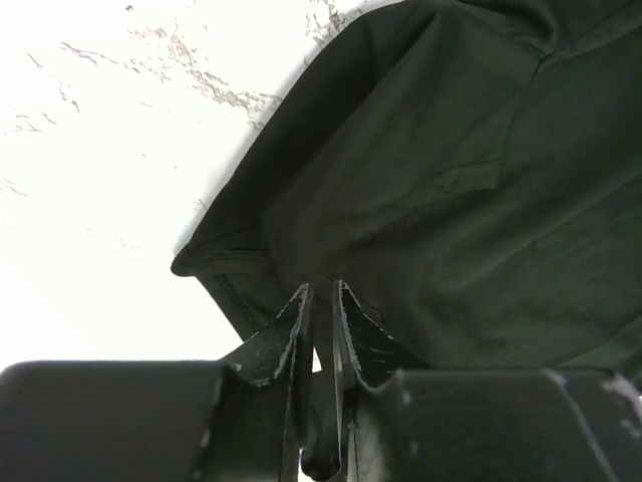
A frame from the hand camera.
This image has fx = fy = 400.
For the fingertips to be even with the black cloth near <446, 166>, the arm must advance 9cm.
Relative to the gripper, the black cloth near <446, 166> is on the right.
